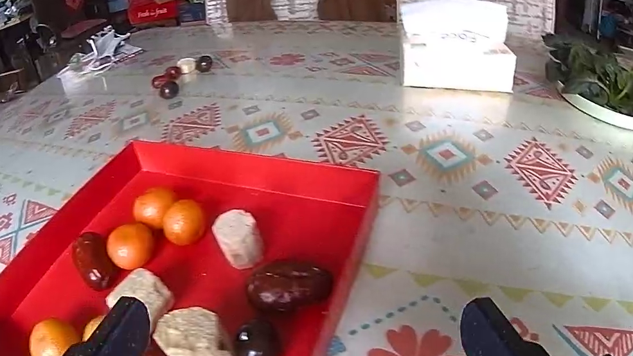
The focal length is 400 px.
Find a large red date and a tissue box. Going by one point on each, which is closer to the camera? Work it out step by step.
Large red date: pixel (288, 285), depth ≈ 21.8 cm
Tissue box: pixel (455, 53), depth ≈ 42.3 cm
Comparison: 21.8 < 42.3
Closer: large red date
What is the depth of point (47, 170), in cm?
40.4
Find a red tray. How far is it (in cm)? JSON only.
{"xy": [307, 173], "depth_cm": 30.0}
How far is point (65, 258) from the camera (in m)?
0.282
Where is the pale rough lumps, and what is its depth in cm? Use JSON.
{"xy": [196, 345], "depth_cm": 17.2}
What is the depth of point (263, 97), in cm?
47.9
